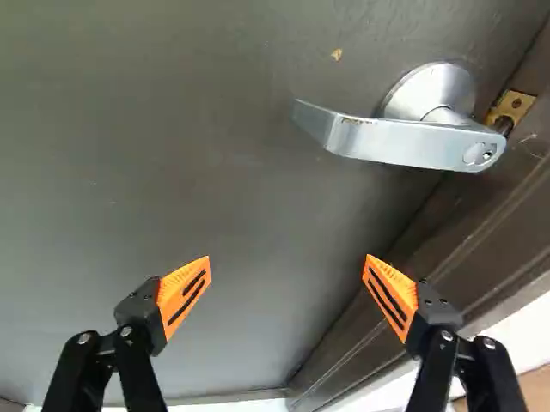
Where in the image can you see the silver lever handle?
(404, 142)

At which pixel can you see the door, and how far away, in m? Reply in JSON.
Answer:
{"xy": [197, 154], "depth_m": 0.148}

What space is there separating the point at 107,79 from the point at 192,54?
52 millimetres

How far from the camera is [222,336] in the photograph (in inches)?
13.13

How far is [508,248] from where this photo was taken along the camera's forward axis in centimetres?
16.1

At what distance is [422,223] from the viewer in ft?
0.74

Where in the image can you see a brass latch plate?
(514, 104)

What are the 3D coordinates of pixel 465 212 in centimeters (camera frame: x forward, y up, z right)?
(19.0, 0.2, 17.3)

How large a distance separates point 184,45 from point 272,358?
51.1cm

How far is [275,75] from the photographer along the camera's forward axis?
12.5 cm

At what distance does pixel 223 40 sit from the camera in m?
0.11

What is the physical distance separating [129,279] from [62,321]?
14.8 cm

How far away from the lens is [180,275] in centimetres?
14.6

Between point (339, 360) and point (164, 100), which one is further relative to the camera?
point (339, 360)

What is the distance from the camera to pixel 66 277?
213mm

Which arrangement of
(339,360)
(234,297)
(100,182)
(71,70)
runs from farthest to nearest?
(339,360), (234,297), (100,182), (71,70)

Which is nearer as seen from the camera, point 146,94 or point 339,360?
point 146,94

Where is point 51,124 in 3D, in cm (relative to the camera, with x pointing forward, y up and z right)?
(12.5, 5.8, -14.6)

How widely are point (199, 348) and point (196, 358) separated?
43 millimetres

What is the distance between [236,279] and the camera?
247 mm
